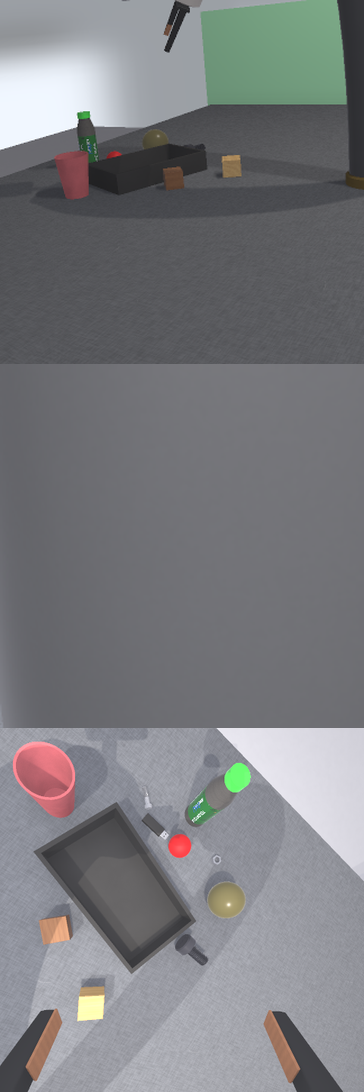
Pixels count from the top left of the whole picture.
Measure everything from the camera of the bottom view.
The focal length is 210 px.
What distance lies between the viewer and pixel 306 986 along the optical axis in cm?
52.1

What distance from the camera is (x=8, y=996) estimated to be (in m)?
0.293

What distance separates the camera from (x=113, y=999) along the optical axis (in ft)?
1.160

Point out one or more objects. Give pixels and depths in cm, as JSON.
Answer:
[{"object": "bottle", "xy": [217, 794], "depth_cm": 29.8}, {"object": "ball", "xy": [226, 899], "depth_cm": 35.7}, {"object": "cup", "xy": [46, 776], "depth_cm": 27.6}, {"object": "tray", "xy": [118, 885], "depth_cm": 34.5}, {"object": "bolt", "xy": [189, 947], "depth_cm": 36.2}, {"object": "block", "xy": [55, 929], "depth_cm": 28.4}]

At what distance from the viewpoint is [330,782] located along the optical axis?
1799 millimetres

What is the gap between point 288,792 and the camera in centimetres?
164.7

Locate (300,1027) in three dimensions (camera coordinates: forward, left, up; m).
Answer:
(0.521, -0.273, -0.274)

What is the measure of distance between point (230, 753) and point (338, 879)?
0.385m

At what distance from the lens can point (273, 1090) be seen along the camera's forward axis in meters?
0.499

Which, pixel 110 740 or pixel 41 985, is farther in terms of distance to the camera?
pixel 110 740

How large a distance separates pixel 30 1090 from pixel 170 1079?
23.9cm

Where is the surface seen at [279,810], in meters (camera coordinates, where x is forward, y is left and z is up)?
(0.469, -0.203, 0.211)

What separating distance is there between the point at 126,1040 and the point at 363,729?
2.826 metres

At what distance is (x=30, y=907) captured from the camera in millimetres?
299

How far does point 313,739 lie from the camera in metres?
1.710

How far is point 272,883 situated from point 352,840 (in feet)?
6.484
